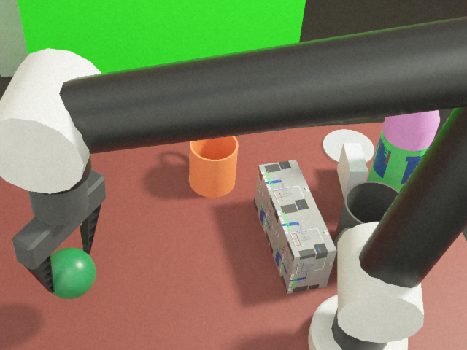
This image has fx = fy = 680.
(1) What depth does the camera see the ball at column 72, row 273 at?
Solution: 84.7 cm.
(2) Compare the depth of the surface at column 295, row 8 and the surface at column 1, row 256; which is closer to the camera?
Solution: The surface at column 1, row 256.
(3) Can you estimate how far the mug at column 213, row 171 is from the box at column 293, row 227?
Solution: 17.5 cm.
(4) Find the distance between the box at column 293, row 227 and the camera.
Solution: 95.3 cm.
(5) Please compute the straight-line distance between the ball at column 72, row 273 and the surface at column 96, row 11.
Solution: 139.9 cm.
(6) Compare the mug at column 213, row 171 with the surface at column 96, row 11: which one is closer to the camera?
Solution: The mug at column 213, row 171.
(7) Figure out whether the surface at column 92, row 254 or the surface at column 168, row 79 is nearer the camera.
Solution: The surface at column 168, row 79.
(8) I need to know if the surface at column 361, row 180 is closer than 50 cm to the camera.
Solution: No.
